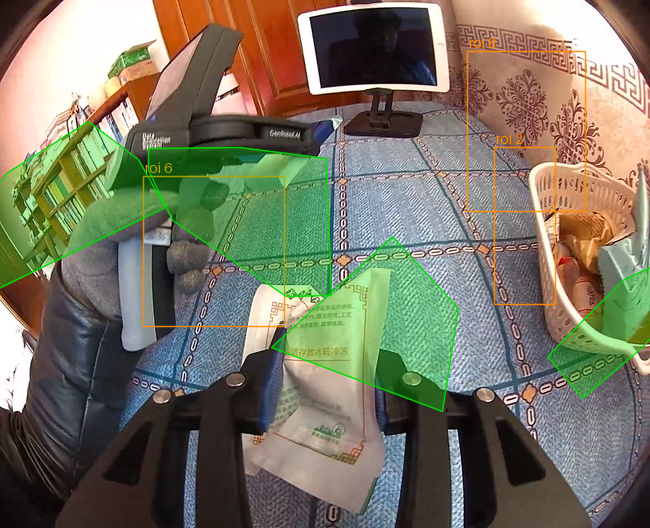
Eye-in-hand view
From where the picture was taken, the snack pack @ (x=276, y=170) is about 20 cm away.
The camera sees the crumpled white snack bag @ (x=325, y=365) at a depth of 10 cm.
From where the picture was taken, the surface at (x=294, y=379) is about 10 cm away.
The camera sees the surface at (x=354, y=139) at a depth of 37 cm.
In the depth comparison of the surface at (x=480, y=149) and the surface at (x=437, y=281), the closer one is the surface at (x=437, y=281).
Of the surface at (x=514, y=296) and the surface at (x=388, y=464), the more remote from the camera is the surface at (x=514, y=296).
